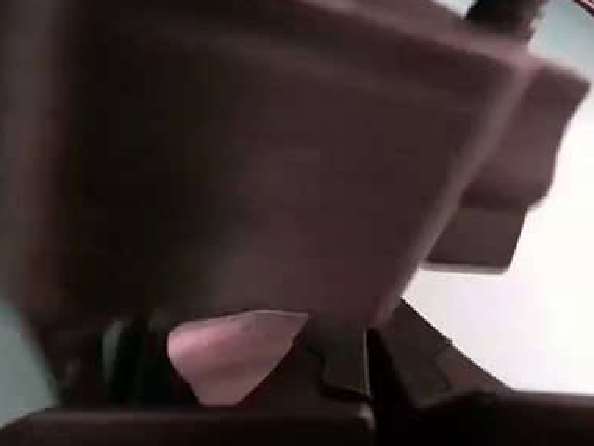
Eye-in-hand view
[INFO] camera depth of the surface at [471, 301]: 24.0 cm
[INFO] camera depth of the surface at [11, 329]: 14.7 cm
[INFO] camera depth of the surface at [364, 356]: 8.3 cm
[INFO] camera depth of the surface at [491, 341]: 23.4 cm
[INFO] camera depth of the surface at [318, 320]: 7.7 cm
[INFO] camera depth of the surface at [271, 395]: 6.1 cm
